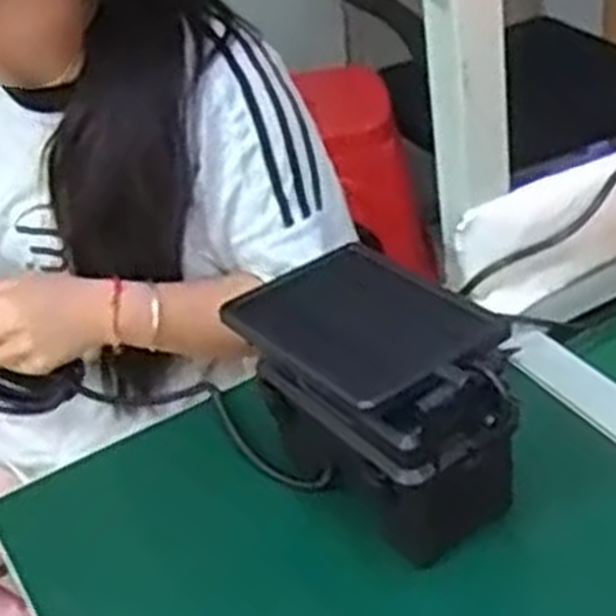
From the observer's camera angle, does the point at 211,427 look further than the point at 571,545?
Yes

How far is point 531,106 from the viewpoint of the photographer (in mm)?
2044

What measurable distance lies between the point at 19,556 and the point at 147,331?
0.739ft

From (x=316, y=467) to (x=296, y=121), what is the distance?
34.7 centimetres

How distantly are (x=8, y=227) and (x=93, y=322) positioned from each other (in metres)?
0.162

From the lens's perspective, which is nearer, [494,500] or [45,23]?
[494,500]

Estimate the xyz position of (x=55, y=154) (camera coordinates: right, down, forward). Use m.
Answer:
(-0.214, -0.129, 0.947)

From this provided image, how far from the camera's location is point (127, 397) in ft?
3.249

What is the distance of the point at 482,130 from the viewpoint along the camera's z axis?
31.35 inches

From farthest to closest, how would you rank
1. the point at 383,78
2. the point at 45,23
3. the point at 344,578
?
the point at 383,78 → the point at 45,23 → the point at 344,578

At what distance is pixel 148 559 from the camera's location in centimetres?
80.0

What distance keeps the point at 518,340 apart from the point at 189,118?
1.068 ft

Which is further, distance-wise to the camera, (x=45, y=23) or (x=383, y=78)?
(x=383, y=78)

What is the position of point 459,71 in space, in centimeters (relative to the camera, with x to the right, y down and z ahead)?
(10.7, -16.6, 76.8)

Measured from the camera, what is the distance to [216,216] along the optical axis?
3.092ft

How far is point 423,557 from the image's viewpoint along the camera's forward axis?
2.242 feet

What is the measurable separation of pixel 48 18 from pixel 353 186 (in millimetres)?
988

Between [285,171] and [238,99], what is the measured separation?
0.234ft

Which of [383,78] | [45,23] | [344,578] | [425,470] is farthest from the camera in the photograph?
[383,78]

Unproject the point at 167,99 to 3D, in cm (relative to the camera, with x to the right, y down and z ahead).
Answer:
(-11.3, -16.9, 90.3)

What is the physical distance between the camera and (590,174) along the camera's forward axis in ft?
2.759

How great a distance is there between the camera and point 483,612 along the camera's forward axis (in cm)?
70.4

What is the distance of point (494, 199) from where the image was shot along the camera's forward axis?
826 millimetres
